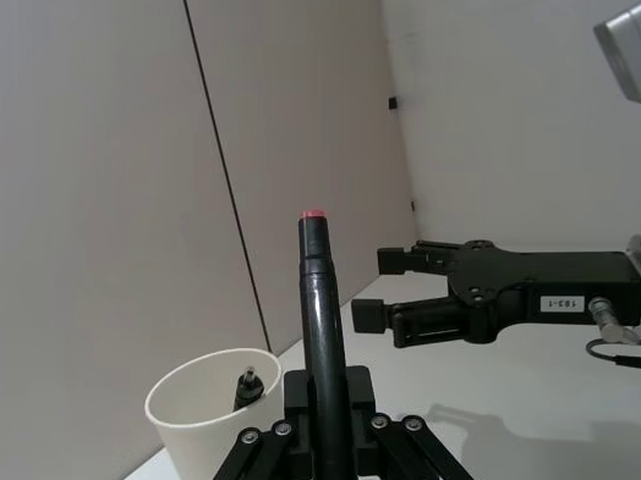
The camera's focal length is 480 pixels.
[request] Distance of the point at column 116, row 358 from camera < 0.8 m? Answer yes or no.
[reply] yes
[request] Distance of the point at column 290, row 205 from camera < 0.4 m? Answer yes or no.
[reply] no
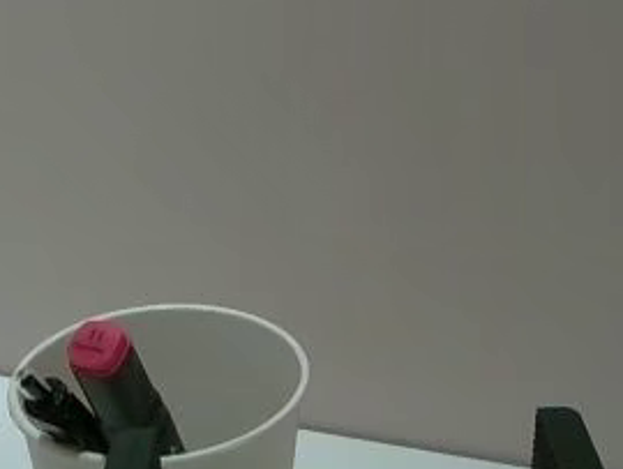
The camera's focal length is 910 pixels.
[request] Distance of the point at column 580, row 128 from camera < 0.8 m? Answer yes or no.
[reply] yes
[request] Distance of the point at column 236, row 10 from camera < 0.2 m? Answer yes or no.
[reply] no
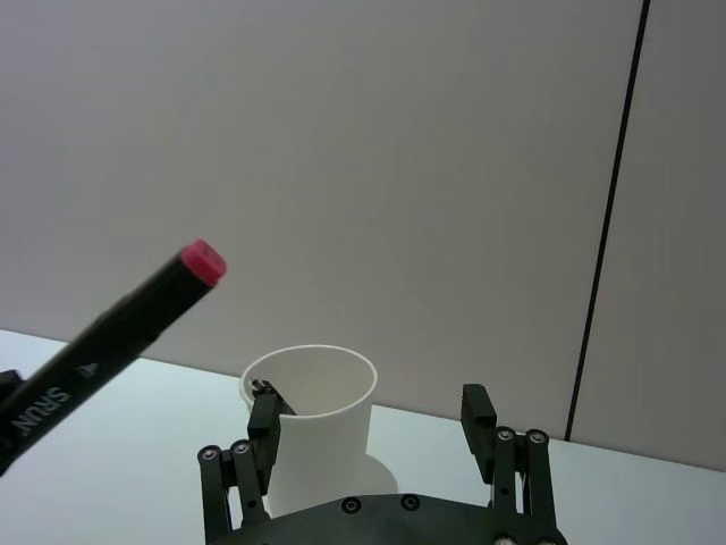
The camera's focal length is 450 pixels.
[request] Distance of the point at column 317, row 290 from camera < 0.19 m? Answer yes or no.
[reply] no
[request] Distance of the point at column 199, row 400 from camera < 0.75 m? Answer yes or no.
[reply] yes
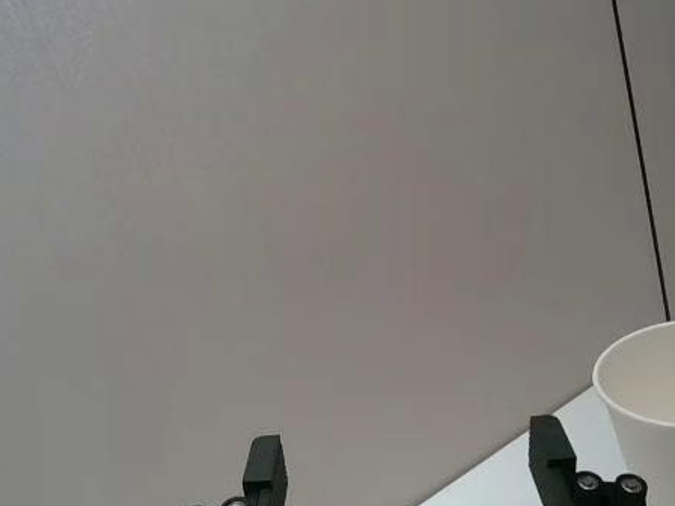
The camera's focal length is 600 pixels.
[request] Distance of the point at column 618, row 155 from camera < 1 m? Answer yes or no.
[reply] yes
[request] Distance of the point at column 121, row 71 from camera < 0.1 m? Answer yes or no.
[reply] no
